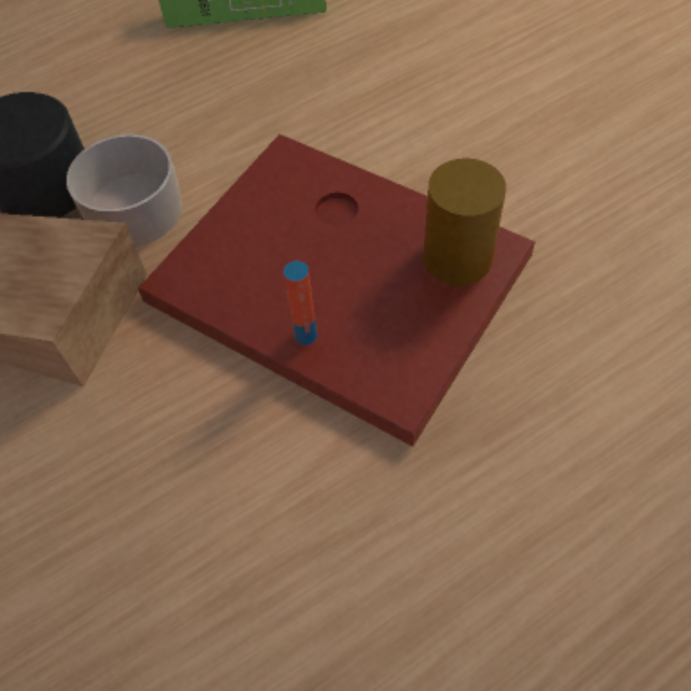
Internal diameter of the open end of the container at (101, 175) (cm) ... 3.6
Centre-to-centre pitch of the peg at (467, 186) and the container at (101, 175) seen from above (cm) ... 12.6
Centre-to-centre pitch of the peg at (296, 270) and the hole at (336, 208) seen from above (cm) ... 5.6
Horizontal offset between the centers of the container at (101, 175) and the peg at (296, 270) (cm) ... 9.4
